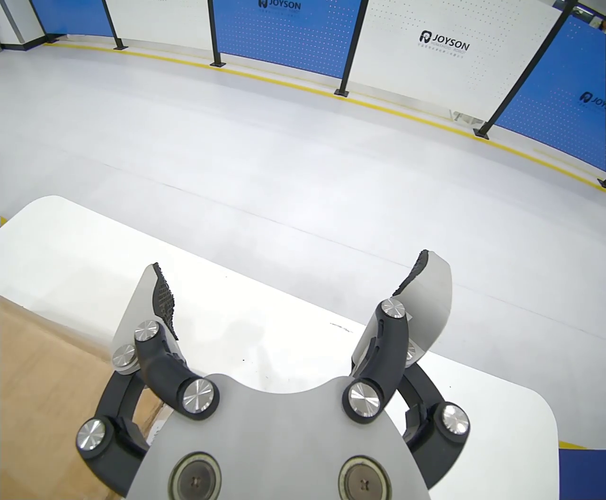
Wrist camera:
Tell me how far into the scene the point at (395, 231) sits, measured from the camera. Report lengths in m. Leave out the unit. 1.38
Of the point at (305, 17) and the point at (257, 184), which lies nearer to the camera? point at (257, 184)
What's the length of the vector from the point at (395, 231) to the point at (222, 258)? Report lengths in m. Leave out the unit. 1.02
